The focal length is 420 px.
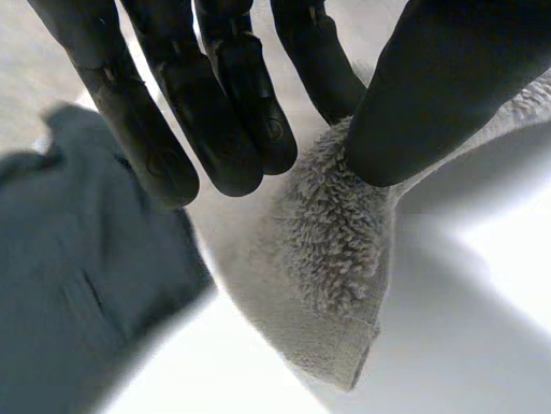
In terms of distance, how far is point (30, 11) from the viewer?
0.59 m

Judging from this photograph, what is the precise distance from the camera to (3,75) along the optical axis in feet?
1.97

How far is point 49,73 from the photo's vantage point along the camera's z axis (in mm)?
627

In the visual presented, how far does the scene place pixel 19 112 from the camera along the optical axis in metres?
0.63

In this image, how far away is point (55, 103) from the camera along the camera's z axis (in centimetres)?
64.6

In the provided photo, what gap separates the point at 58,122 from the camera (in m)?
0.48

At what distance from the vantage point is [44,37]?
23.82 inches

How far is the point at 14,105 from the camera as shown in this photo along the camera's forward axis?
0.62 meters
